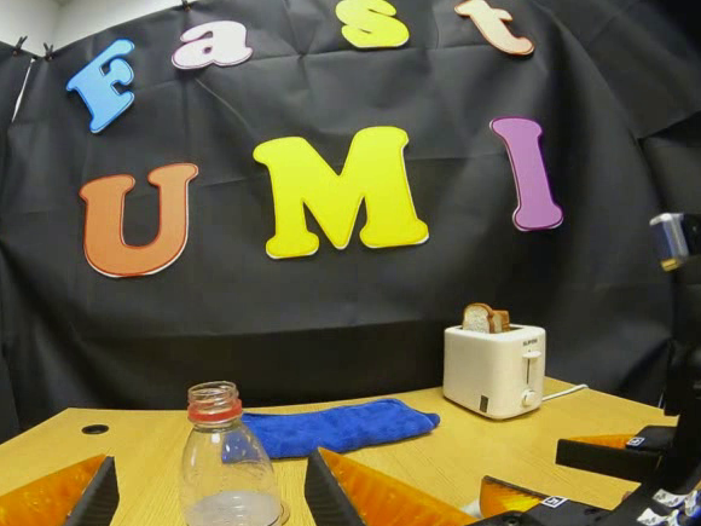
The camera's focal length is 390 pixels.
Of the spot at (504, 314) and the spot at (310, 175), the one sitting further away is the spot at (310, 175).
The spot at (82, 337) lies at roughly 64.4 centimeters from the camera.
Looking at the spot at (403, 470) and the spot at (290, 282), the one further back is the spot at (290, 282).
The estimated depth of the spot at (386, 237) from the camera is 77.9 centimeters.
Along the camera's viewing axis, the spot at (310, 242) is 76.0 centimeters out.
